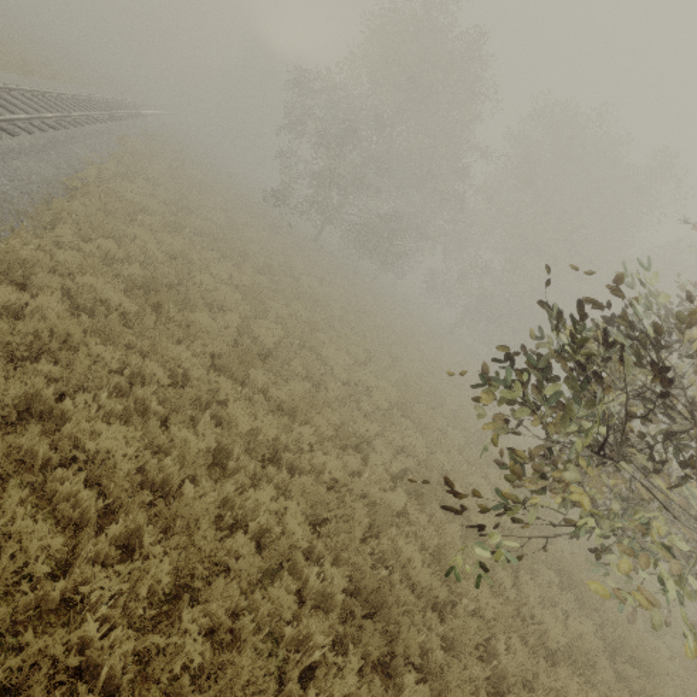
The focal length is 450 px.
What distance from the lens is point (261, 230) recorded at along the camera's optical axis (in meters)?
25.1

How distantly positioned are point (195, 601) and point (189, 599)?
63 mm

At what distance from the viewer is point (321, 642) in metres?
4.98

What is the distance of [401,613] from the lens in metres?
5.79

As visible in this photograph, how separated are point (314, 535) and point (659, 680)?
7.33 meters

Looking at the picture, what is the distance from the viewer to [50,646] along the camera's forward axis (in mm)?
3230

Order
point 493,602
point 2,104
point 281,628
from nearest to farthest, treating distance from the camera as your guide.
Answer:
1. point 281,628
2. point 493,602
3. point 2,104

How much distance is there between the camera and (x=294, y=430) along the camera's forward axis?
785 cm

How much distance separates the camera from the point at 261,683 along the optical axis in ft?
14.8

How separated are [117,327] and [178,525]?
11.4 ft

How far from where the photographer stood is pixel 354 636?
533 cm

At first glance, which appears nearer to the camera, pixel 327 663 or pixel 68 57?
pixel 327 663

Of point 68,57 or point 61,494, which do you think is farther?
point 68,57

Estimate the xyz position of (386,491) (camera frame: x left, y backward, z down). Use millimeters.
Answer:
(-676, -8697, 2597)

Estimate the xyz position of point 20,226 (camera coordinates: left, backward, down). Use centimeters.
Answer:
(611, -790, -228)

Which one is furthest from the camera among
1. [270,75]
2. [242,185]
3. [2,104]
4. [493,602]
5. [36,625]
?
[270,75]

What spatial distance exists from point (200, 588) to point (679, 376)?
18.3 feet

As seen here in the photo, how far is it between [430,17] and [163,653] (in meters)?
29.7

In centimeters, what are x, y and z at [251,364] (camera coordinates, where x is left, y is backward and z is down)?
(199, -923, 29)

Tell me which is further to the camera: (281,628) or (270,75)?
(270,75)

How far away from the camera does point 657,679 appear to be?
903 cm

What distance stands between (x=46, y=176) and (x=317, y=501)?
10137mm

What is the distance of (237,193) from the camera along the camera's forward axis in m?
30.0
